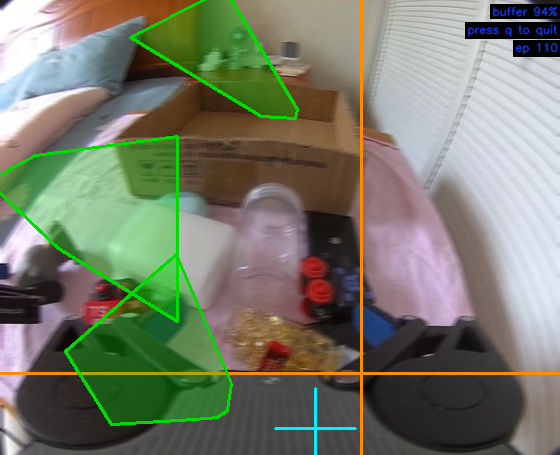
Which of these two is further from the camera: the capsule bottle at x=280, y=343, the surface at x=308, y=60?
the surface at x=308, y=60

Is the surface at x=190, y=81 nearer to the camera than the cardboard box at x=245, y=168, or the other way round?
the cardboard box at x=245, y=168

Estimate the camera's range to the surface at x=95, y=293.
6.4 inches

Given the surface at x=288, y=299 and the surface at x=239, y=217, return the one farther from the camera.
the surface at x=239, y=217

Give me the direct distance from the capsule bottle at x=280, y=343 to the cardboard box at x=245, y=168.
6.3 inches

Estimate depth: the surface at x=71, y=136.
22.3 inches

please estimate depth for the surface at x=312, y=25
35.9 inches

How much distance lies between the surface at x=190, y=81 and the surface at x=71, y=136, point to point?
18.9 inches

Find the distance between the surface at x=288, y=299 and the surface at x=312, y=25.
51.0 inches

